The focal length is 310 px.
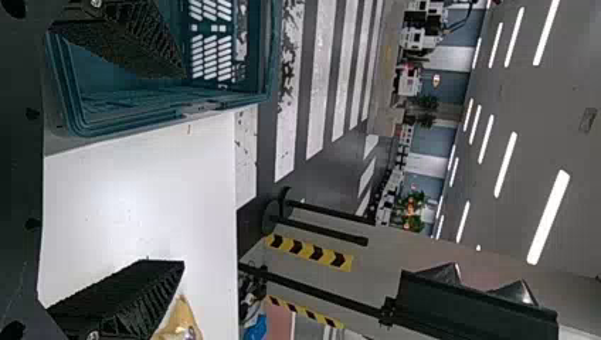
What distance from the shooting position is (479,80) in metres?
10.267

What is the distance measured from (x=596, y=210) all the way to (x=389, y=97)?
16.244 feet

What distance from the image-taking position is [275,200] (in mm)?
2741

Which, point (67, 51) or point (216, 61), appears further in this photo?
point (216, 61)

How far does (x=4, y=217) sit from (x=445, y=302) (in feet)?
5.963

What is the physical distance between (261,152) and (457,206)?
28.830 ft

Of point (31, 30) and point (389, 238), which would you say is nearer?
point (31, 30)

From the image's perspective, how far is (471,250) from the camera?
9.252ft

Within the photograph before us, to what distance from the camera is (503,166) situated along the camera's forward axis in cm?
561.8

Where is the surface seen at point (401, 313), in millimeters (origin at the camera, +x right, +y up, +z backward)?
(535, -770, -1617)

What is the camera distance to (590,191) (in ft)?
9.417

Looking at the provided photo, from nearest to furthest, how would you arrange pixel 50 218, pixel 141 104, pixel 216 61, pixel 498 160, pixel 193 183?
pixel 141 104 → pixel 50 218 → pixel 216 61 → pixel 193 183 → pixel 498 160

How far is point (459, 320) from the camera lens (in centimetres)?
153.7

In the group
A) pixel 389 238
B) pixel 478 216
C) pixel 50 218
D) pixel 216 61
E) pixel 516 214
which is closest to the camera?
pixel 50 218

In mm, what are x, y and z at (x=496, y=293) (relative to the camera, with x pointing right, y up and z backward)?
(1027, -658, -1595)

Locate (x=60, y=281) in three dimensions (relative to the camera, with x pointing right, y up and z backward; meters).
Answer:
(-0.301, -0.141, -0.381)

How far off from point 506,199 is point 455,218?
4.253 meters

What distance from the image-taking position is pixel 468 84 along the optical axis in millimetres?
12988

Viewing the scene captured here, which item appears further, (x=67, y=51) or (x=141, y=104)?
(x=141, y=104)

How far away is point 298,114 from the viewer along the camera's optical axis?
9.589ft

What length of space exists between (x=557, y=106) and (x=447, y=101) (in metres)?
10.234

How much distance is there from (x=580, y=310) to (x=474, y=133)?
8.285 metres

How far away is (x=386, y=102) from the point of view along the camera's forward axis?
711.1cm
